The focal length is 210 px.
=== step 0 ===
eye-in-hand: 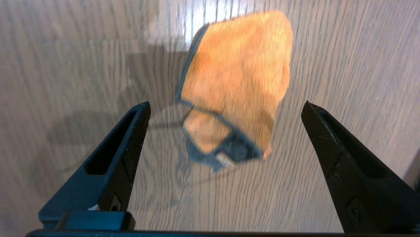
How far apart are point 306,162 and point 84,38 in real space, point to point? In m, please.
It's about 0.300 m.
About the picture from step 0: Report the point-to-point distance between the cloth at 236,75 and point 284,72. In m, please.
Straight line: 0.050 m.
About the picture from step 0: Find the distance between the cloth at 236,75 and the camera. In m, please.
0.202 m, roughly.
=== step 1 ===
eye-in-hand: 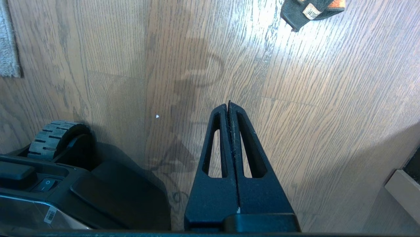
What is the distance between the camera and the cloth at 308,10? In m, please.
Depth: 0.350 m.
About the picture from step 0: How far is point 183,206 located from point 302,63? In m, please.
About 0.250 m apart.
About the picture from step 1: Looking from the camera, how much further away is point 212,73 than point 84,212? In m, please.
Estimated 0.137 m.
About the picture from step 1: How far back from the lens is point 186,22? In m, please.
Looks like 0.405 m.
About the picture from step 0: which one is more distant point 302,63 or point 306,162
Farther: point 306,162
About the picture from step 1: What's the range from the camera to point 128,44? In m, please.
Its depth is about 0.429 m.
